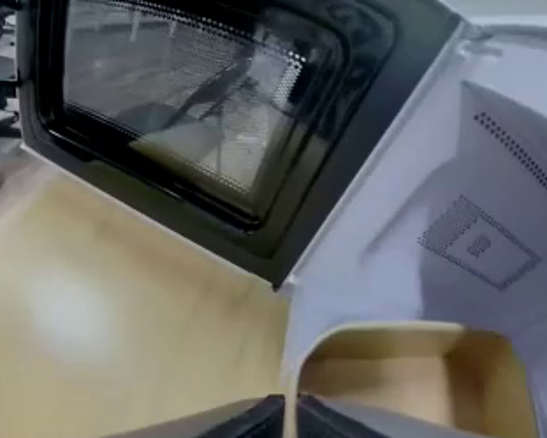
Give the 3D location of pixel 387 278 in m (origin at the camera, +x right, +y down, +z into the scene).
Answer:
(0.100, 0.050, 0.214)

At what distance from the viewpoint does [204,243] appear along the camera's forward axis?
24.8cm

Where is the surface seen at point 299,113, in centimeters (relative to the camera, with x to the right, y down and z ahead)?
(1.7, -7.0, 17.4)

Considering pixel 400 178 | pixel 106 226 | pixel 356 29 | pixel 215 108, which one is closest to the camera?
pixel 356 29

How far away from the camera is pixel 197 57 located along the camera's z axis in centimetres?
17.7

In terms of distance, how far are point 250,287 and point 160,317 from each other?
0.086 m

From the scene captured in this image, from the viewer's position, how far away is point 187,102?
19.8 cm

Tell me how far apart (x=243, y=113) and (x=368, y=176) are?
0.322 feet

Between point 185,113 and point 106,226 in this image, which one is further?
point 106,226

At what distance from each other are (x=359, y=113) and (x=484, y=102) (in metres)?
0.067

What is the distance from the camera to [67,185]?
26.1 cm

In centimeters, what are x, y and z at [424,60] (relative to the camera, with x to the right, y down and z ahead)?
(7.7, -8.7, 12.2)

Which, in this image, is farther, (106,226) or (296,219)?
(106,226)

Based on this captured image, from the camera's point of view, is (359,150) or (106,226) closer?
(359,150)

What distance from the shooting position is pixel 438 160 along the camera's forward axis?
0.139 metres

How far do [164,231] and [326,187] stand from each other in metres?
0.169

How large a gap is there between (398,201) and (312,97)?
0.085 m

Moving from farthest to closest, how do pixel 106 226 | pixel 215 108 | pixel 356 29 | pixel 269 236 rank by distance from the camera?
pixel 106 226 → pixel 269 236 → pixel 215 108 → pixel 356 29

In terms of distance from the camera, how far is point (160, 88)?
19.8 cm

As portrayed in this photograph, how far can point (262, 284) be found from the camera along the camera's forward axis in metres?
0.253

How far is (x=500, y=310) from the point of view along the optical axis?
225 millimetres

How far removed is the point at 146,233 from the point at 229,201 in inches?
3.76

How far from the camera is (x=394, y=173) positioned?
0.155 metres
